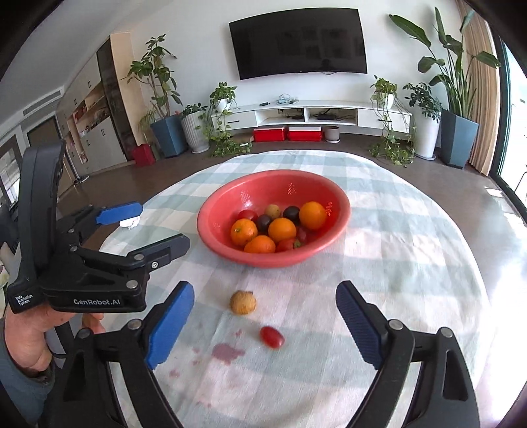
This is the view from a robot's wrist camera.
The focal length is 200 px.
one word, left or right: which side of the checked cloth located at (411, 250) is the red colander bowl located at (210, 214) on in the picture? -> left
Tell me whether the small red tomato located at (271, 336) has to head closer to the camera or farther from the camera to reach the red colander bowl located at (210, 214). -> farther
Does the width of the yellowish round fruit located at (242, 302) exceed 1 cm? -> yes
